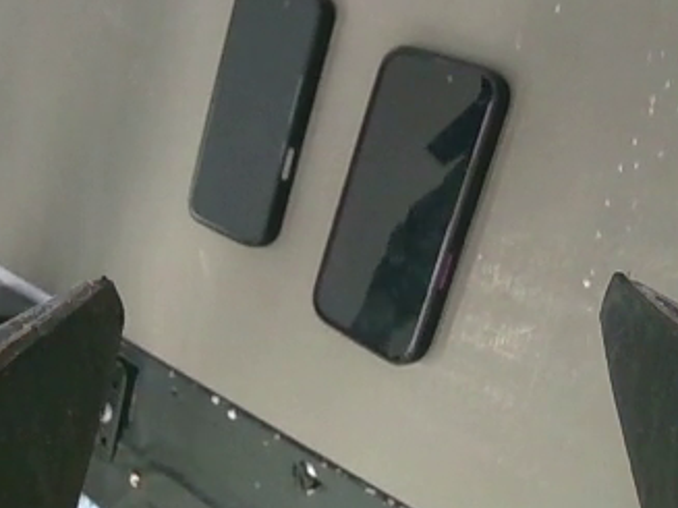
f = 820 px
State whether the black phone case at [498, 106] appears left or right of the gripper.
Right.

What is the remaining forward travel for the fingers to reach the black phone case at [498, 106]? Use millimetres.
189 millimetres.

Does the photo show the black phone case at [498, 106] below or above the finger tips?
Above.

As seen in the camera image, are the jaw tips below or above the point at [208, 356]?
Above.

